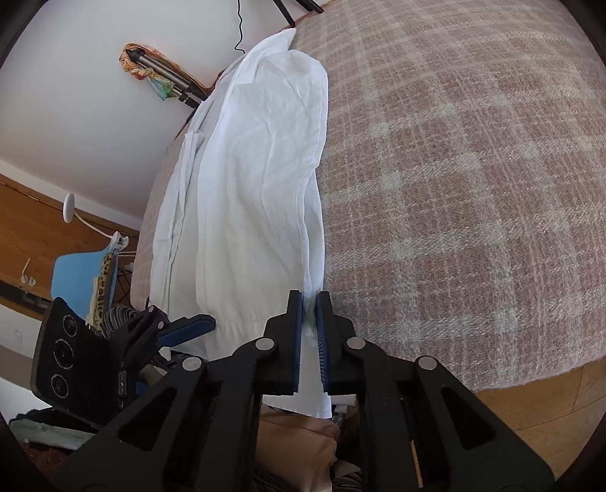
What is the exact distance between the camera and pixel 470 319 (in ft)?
0.25

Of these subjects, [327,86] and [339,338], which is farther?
[327,86]

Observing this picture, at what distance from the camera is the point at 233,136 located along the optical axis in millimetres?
213

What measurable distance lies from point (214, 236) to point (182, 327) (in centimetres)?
7.9

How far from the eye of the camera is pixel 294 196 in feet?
0.49

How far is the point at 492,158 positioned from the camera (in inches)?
3.30

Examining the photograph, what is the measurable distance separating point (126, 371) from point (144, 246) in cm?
46.3

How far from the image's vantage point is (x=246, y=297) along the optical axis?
0.489ft

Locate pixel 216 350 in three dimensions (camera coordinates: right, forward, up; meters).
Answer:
(-0.073, 0.168, -0.093)

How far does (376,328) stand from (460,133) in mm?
113

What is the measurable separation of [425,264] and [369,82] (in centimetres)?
14.9

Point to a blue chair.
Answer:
[76,273]

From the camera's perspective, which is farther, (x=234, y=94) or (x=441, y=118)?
(x=234, y=94)

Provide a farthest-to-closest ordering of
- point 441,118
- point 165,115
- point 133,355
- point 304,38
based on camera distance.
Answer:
point 165,115, point 304,38, point 133,355, point 441,118

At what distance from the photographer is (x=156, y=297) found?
0.30 meters

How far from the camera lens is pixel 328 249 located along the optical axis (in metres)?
0.13

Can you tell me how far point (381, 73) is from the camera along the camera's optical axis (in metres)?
0.15

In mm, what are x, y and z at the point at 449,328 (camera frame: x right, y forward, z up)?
(62, 81, -39)
